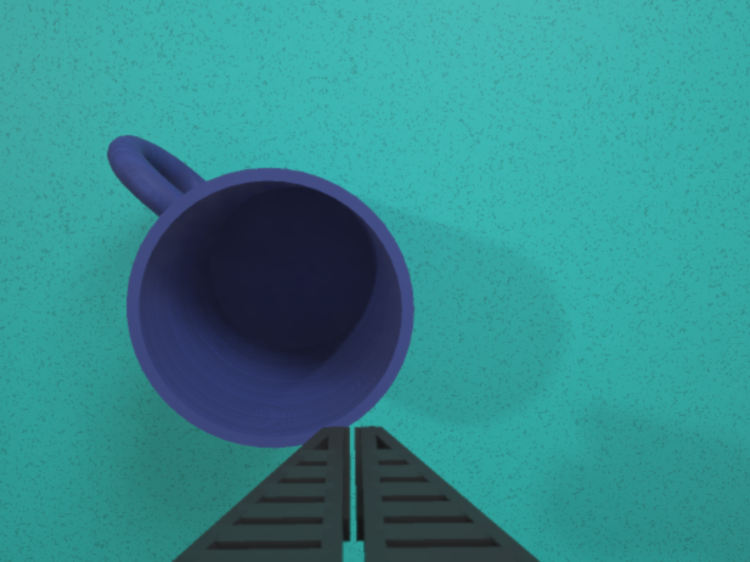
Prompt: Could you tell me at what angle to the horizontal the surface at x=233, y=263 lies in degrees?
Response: ~0°.

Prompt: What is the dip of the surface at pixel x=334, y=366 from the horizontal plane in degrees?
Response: ~89°.

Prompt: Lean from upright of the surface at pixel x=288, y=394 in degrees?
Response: ~1°.

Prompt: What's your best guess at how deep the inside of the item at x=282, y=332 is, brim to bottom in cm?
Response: ~8.2cm.

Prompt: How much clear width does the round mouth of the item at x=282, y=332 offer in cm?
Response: ~7.3cm.

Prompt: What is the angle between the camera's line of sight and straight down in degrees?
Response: ~11°.

